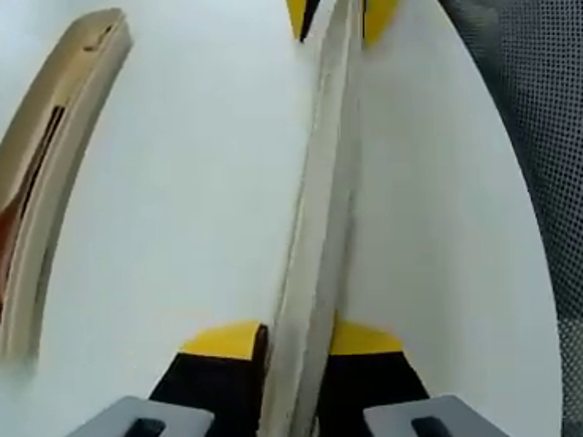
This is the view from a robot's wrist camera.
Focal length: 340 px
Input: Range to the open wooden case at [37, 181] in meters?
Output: 0.130 m.
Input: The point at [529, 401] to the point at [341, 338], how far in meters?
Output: Looks like 0.109 m.
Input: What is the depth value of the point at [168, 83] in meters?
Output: I'd estimate 0.181 m.
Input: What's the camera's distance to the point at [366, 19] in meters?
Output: The camera is 0.161 m from the point at [366, 19].
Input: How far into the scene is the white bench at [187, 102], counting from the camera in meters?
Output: 0.174 m.
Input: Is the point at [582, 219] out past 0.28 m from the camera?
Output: No
